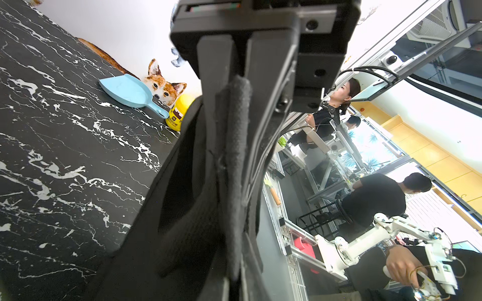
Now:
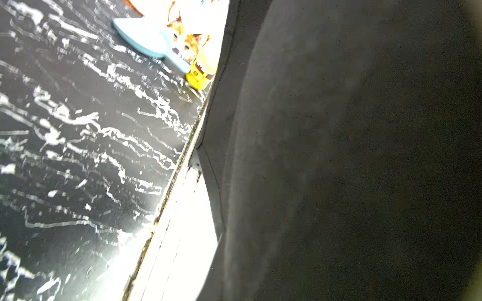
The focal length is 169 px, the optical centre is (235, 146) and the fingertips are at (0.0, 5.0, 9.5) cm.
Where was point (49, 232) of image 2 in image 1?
[40, 281]
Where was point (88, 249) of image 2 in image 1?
[74, 294]
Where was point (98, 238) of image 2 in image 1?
[84, 282]
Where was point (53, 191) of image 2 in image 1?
[43, 244]
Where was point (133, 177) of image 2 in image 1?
[117, 221]
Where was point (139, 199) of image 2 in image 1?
[122, 241]
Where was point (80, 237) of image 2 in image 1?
[67, 284]
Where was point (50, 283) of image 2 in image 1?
out of view
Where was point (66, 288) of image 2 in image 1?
out of view
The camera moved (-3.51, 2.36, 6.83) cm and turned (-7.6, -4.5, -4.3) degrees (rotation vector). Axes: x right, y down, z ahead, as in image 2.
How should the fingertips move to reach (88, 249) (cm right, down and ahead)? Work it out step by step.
Match in image 1: (74, 294)
Lens distortion: small
Corrected for the turn = (74, 294) rotated by (7.6, 4.5, 4.3) degrees = (102, 241)
Shift in x = 102 - 88 = 14 px
Pixels from centre = 102 - 235 = -133 px
Depth = (focal length * move right - pixels from centre * move ahead) / shift = (169 * (-3.51) - (-133) * 6.83) / 14 = (-593.19 - (-908.39)) / 14 = 315.2 / 14 = 22.5 cm
Right of the camera ≈ -19.6 cm
Down from the camera ≈ 12.9 cm
Offset = (right, down, depth) - fingertips = (-19.6, 12.9, 22.5) - (0.0, 5.0, 9.5) = (-19.6, 7.9, 13.0) cm
Would closing now pinch that exact spot? no
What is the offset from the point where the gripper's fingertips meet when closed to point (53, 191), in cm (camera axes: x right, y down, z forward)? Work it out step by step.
Match in image 1: (43, 244)
Lens distortion: small
Corrected for the turn = (43, 244) rotated by (7.6, 4.5, 4.3) degrees = (75, 198)
Shift in x = 75 - 53 = 22 px
Pixels from centre = 75 - 235 = -160 px
Depth = (focal length * move right - pixels from centre * move ahead) / shift = (169 * (-3.51) - (-160) * 6.83) / 22 = (-593.19 - (-1092.8)) / 22 = 499.61 / 22 = 22.7 cm
Right of the camera ≈ -24.6 cm
Down from the camera ≈ 5.7 cm
Offset = (right, down, depth) - fingertips = (-24.6, 5.7, 22.7) - (0.0, 5.0, 9.5) = (-24.6, 0.7, 13.2) cm
Would closing now pinch that exact spot? no
